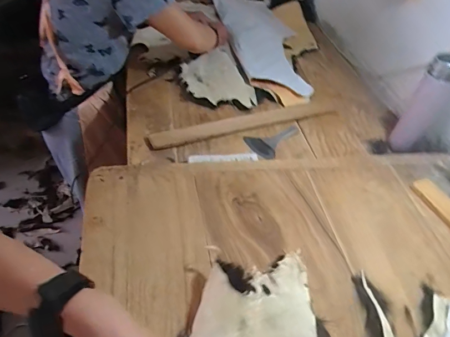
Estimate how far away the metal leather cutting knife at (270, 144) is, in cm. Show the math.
Edges: (244, 142), (298, 129)
Physical span across the line of sight ≈ 12.9 cm
Span in pixels = √((298 - 244)² + (142 - 129)²) = 56 px
Focal length ≈ 370 px
Depth = focal length × physical span / span in pixels = 370 × 12.9 / 56 = 85.2 cm
